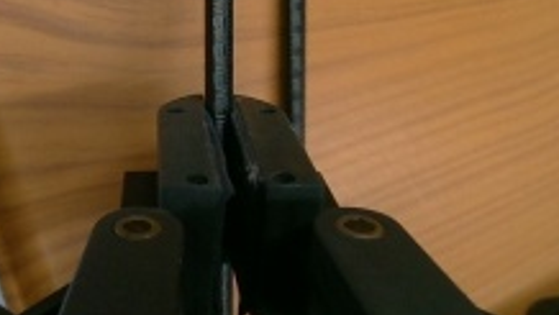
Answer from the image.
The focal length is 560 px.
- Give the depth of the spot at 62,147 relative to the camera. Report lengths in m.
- 0.106 m
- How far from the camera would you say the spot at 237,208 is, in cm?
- 8.5 cm
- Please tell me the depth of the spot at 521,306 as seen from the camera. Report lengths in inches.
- 6.7 in
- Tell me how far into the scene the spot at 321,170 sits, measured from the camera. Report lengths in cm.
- 13.6 cm
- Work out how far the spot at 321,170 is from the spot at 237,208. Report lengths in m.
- 0.053 m
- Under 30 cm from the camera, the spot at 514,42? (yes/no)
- yes
